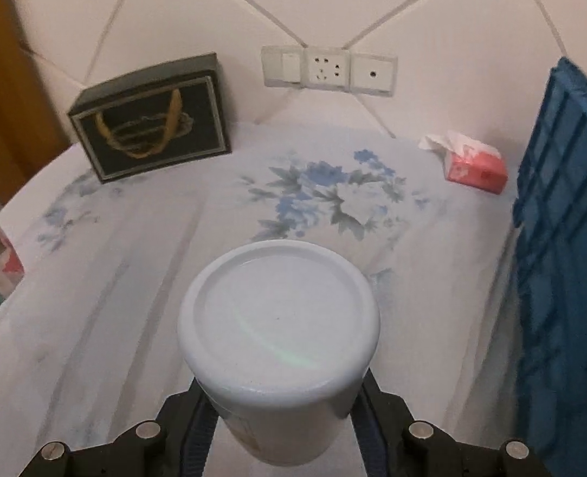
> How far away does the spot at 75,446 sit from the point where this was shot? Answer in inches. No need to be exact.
Roughly 11 inches.
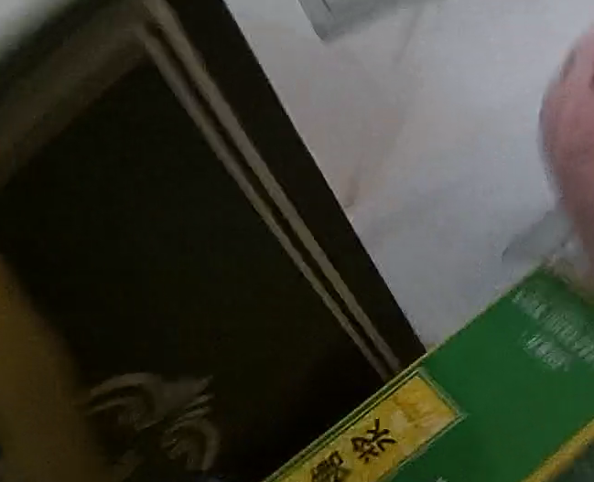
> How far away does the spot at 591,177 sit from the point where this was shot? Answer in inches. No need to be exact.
Roughly 5 inches.
